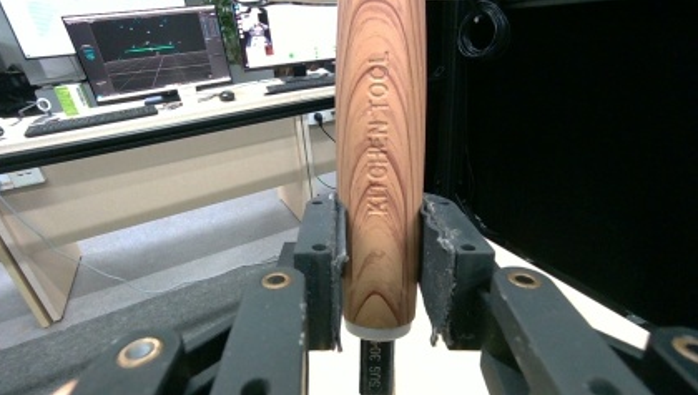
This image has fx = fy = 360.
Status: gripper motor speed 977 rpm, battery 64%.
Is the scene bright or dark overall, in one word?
Bright
How far is the spot at (14, 299) away from the spot at (391, 140) in cm? Reply in plain English.
Close to 223.1 centimetres.
Distance of the spot at (183, 78) from the lens in cm? Reply in plain English.
About 175.5 centimetres from the camera.
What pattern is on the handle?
Wood grain
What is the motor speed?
977 rpm
Distance of the spot at (183, 78) relative to the steel shank seen at (376, 375) in cm? Reply in plain English.
That's roughly 195.0 centimetres.
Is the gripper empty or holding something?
Holding something
